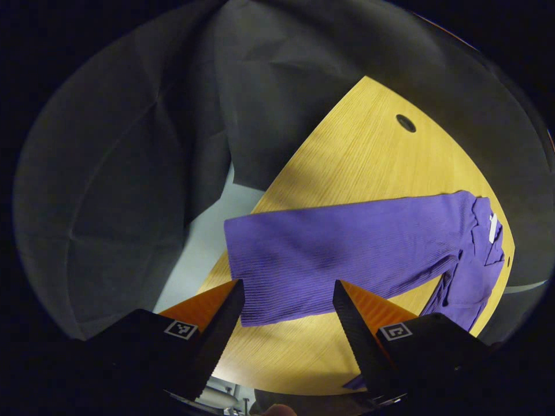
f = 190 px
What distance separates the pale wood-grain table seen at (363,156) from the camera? I'd say 24.1 cm.
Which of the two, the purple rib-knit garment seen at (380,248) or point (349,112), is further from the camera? Point (349,112), I'd say.
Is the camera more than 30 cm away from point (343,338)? No.
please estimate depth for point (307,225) Looks like 20.5 cm.
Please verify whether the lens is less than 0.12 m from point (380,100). No.
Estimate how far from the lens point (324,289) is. The camera is 18.4 cm from point (324,289).
